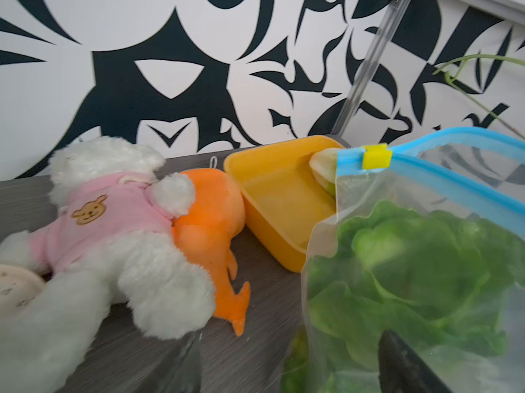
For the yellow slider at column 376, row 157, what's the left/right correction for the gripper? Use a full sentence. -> The lateral offset of the yellow slider at column 376, row 157 from the gripper fingertips is 2.1 in to the right.
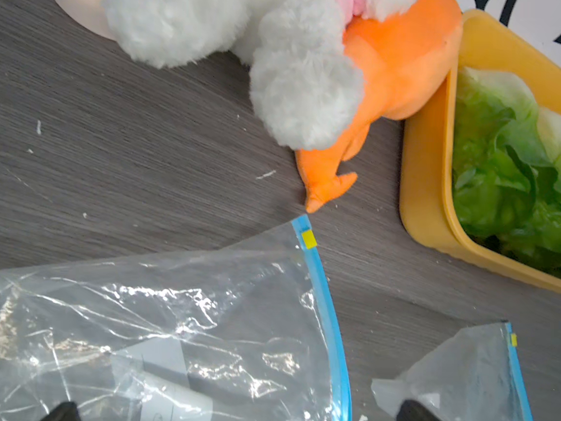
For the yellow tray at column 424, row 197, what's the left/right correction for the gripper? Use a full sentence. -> The lateral offset of the yellow tray at column 424, row 197 from the gripper fingertips is 7.4 in to the right.
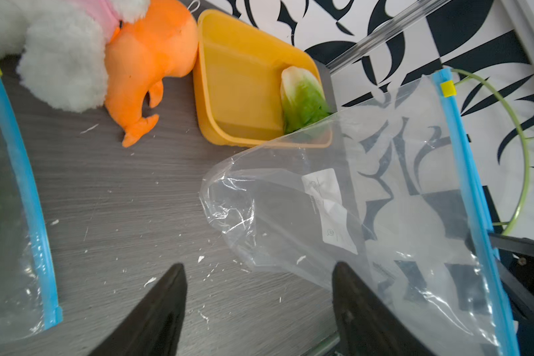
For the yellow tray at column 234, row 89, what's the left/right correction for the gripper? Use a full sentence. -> The lateral offset of the yellow tray at column 234, row 89 from the gripper fingertips is 1.8 in to the left.
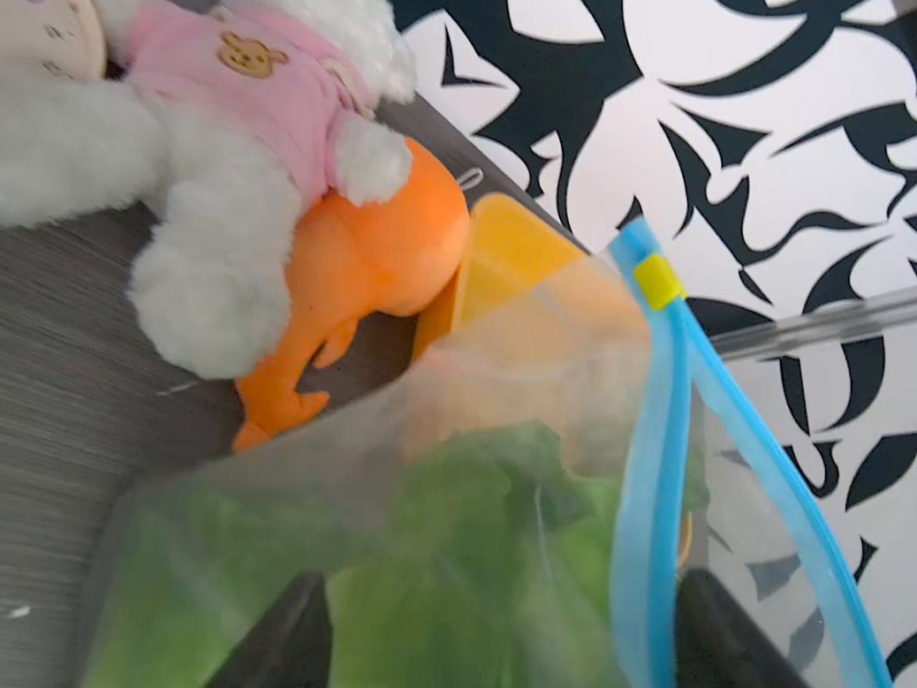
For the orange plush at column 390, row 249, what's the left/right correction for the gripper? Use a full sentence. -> The lateral offset of the orange plush at column 390, row 249 from the gripper fingertips is 2.6 in to the left.
